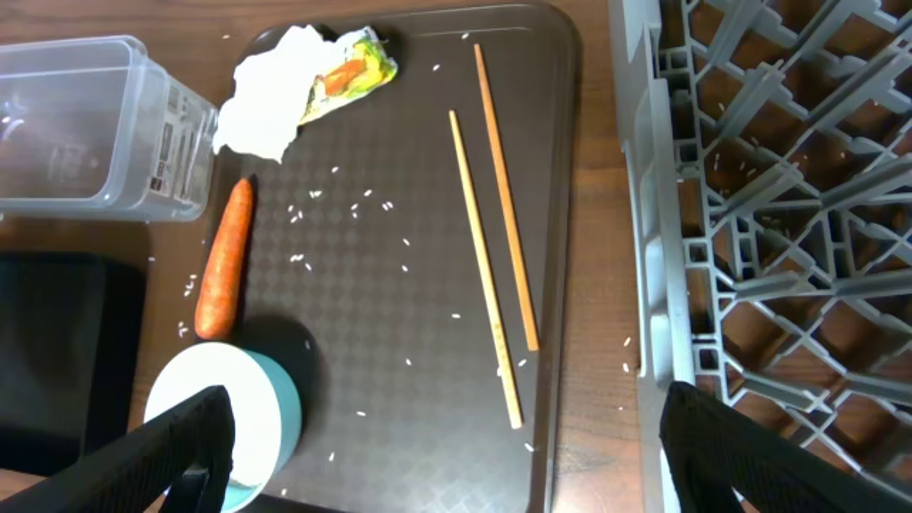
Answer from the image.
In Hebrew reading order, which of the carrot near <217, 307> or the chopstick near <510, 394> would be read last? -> the carrot
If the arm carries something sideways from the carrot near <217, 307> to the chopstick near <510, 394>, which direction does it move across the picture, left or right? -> right
